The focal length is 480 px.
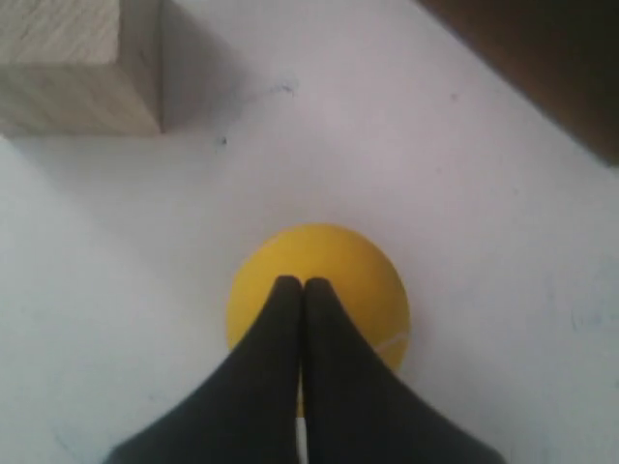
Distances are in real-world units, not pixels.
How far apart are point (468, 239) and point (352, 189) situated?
2.06 inches

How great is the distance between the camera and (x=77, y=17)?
0.450 ft

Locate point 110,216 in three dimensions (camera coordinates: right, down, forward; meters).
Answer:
(-0.079, 0.002, 0.191)

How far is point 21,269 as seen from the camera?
185mm

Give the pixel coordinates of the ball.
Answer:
(330, 259)

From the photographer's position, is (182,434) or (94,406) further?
(94,406)

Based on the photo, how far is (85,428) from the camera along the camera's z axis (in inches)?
6.85

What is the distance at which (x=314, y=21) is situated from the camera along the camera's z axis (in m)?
0.21

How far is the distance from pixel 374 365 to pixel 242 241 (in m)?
0.12

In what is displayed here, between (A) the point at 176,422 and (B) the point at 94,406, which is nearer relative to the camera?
(A) the point at 176,422

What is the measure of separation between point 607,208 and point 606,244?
0.052 ft

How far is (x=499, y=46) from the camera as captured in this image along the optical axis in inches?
8.16

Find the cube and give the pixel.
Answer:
[73, 67]

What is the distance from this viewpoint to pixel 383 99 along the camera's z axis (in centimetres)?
20.9

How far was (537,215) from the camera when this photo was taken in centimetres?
20.4

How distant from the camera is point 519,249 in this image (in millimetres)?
200

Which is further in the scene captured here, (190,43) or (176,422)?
(190,43)

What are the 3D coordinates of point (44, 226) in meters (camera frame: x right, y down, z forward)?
(-0.103, 0.006, 0.189)

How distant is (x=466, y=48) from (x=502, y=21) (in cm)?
1.8
